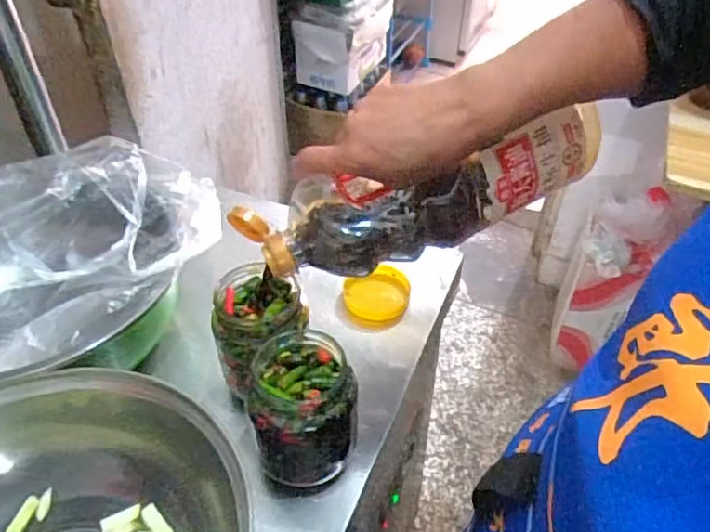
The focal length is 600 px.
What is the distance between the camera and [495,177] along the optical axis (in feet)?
1.477

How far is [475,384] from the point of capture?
5.013 feet

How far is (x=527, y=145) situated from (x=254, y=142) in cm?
124.9

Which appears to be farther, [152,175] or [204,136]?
[204,136]

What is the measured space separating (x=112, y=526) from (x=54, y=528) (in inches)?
1.63

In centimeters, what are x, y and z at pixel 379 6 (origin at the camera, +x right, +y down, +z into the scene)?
(8.4, -85.1, 194.6)

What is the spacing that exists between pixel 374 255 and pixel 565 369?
125.5 centimetres

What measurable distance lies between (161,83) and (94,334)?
0.607m

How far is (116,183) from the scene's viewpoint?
1.903ft

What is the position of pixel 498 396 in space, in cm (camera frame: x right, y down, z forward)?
(36.7, 33.3, 149.7)

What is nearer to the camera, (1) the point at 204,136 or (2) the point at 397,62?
(1) the point at 204,136

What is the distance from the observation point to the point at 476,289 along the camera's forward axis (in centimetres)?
181.4

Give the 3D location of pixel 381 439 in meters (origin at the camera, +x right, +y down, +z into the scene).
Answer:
(0.024, 0.150, 0.521)

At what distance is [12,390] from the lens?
0.452 meters

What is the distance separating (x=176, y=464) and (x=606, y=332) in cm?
123.5

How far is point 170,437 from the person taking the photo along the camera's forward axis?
1.566ft

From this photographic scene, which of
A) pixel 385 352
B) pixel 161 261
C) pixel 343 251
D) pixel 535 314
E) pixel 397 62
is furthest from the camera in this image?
pixel 397 62

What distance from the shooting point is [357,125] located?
41.5cm

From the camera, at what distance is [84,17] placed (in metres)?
0.799

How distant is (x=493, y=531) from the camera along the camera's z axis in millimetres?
368

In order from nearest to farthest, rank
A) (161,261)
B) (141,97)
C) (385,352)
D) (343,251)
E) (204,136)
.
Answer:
1. (343,251)
2. (161,261)
3. (385,352)
4. (141,97)
5. (204,136)

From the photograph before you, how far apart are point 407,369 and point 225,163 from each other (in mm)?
890

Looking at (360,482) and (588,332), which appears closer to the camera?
(360,482)
